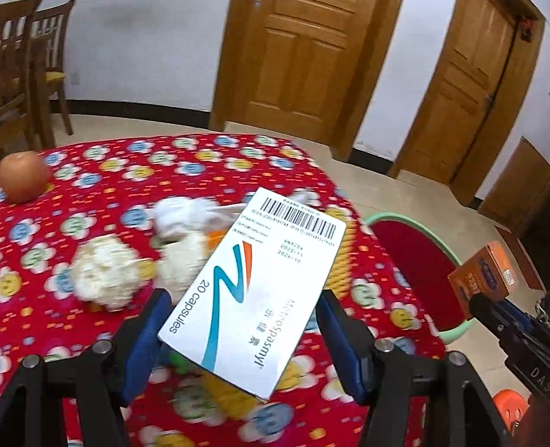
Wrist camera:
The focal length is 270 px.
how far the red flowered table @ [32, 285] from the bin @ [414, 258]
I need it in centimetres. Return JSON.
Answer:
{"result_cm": 58.1}
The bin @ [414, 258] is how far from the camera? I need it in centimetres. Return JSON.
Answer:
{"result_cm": 46.7}
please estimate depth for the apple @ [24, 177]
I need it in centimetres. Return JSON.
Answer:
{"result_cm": 20.9}
